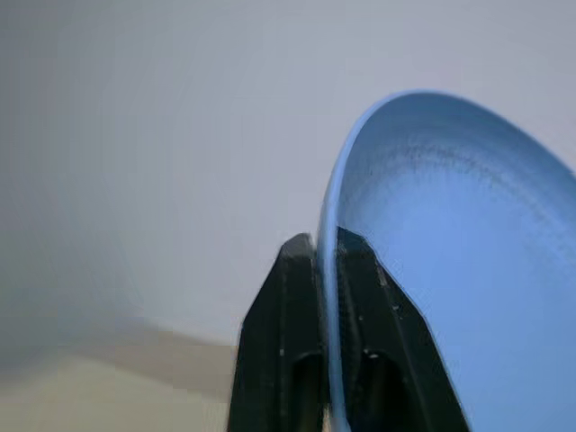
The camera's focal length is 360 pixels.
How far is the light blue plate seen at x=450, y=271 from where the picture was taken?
15 cm
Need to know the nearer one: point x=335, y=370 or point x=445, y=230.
point x=335, y=370
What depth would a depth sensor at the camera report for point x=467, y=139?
17 cm
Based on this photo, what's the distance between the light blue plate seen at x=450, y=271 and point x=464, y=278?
1 cm
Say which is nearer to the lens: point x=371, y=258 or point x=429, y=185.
point x=371, y=258
